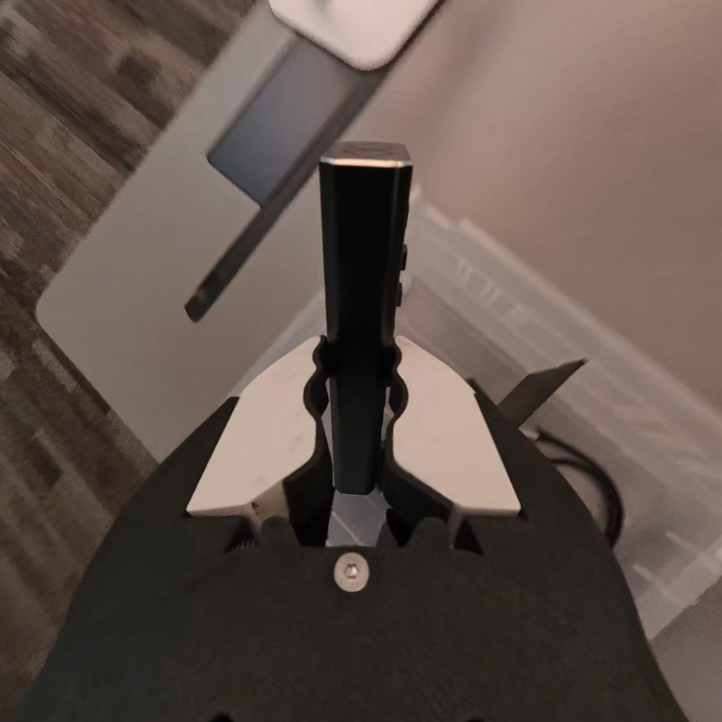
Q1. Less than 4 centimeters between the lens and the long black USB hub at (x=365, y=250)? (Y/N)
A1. N

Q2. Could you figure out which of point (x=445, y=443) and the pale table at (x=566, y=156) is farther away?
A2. the pale table at (x=566, y=156)

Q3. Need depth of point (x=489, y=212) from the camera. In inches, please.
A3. 10.7 inches

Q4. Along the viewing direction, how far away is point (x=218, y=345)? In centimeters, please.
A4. 31.3 centimeters

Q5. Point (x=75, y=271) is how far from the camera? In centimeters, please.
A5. 35.3 centimeters

